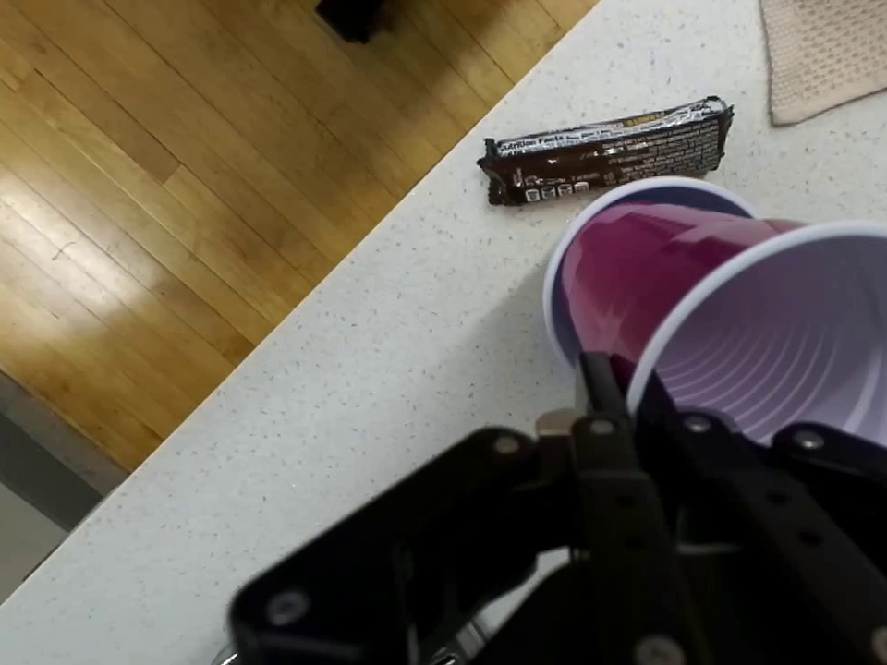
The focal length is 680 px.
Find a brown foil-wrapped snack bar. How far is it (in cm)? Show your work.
Pixel: (560, 163)
Endpoints: (489, 176), (728, 131)
Size in the image = sqrt((728 - 489)^2 + (176 - 131)^2) = 243 px
True size: about 12.1 cm
Distance from the camera = focal length * true size / size in the image = 680 * 12.1 / 243 = 33.9 cm
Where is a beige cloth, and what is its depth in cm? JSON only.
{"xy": [851, 47], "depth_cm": 33.8}
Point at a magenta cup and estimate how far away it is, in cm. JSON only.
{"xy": [794, 321], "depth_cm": 21.9}
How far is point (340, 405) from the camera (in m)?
0.413
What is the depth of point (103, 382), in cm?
130.2
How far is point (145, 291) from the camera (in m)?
1.238
